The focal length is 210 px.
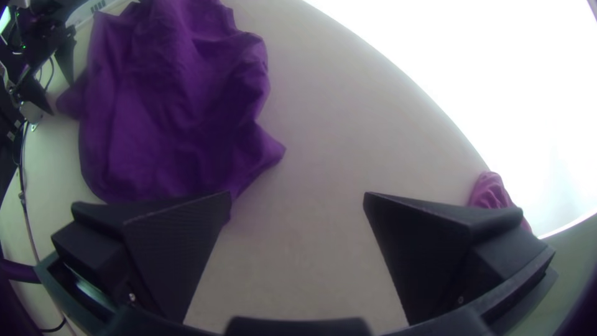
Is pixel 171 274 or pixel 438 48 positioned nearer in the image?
pixel 171 274

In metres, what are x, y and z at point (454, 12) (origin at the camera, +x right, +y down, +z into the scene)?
(0.406, -0.340, 0.368)

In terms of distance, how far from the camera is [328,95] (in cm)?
30.9

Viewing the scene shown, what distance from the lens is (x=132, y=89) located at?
0.222 metres

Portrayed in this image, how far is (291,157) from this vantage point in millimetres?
253

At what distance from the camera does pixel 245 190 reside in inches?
8.82

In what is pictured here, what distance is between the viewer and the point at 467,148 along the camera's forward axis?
329 mm

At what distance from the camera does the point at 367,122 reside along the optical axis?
0.300 m

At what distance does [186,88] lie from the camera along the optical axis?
0.234m

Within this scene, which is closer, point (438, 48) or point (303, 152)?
point (303, 152)

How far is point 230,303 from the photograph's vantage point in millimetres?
163

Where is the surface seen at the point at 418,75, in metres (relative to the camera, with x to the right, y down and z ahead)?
(0.264, -0.148, 0.403)

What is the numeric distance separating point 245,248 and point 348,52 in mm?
362

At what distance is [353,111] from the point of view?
30.5 cm

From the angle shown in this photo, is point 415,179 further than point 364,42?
No

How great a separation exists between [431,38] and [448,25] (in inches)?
2.69

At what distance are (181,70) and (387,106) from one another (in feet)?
1.026

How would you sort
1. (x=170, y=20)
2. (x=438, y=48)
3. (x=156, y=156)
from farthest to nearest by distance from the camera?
(x=438, y=48), (x=170, y=20), (x=156, y=156)

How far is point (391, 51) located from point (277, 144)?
0.368 m

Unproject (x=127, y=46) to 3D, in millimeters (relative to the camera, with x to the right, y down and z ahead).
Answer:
(-292, -163, 246)

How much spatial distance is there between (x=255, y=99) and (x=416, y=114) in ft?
0.931

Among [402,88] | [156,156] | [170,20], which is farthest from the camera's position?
[402,88]

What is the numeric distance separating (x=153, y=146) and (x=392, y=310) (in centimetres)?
34.3
